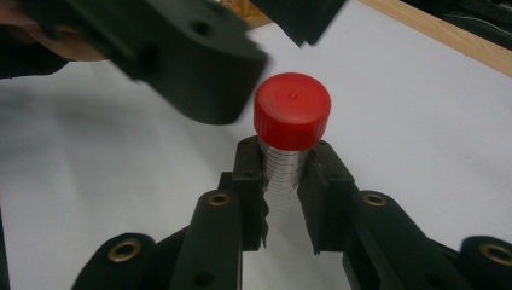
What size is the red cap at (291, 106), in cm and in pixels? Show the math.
Real span ≈ 2.0 cm
Edge pixels: (281, 149), (299, 74)
Span in the image = √((299 - 281)² + (149 - 74)²) = 77 px
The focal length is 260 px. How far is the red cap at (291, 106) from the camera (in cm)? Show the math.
Distance from the camera = focal length · real span / span in the image = 260 · 2.0 / 77 = 6.8 cm
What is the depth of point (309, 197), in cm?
8.7
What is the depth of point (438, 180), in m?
0.223
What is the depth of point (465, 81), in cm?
29.8
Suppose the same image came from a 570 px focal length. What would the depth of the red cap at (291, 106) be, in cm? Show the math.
Distance from the camera = focal length · real span / span in the image = 570 · 2.0 / 77 = 14.8 cm
